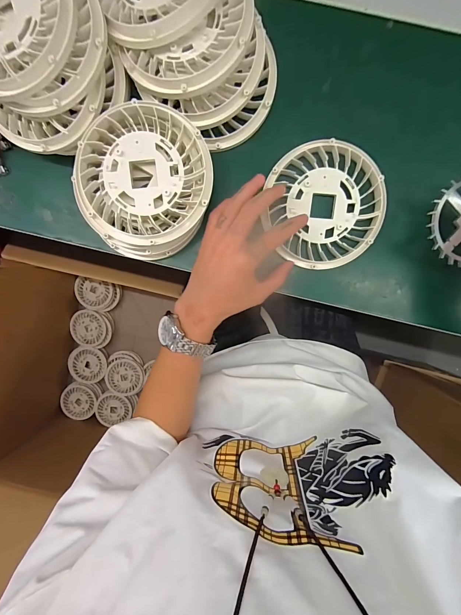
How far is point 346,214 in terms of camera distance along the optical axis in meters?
0.336

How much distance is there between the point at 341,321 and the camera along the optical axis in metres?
0.447

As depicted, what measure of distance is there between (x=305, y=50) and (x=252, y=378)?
383 millimetres

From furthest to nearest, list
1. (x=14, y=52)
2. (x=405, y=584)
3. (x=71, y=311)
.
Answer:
(x=71, y=311)
(x=14, y=52)
(x=405, y=584)

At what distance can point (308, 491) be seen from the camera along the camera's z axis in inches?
11.21

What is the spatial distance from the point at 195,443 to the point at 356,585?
22.7 cm

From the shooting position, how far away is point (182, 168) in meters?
0.295

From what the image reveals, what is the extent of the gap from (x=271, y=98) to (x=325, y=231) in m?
0.153

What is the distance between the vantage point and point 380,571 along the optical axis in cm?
19.2

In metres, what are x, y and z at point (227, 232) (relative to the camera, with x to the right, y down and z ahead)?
(-0.004, -0.072, 0.288)

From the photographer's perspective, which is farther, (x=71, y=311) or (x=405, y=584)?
(x=71, y=311)

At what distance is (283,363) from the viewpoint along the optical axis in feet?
1.335

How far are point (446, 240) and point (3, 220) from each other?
1.641 feet

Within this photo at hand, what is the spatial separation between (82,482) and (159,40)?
0.424 meters

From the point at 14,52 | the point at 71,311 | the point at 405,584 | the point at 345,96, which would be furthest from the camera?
the point at 71,311

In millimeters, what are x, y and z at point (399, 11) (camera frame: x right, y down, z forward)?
(173, -302, 329)

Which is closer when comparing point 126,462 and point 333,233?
point 126,462

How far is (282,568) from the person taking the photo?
0.187 metres

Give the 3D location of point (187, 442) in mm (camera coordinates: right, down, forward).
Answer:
(-56, 174, 355)

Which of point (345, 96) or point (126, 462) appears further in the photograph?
point (345, 96)

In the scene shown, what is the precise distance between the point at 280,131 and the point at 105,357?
39.28 inches

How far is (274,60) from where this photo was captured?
322 millimetres

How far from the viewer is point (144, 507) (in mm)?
237
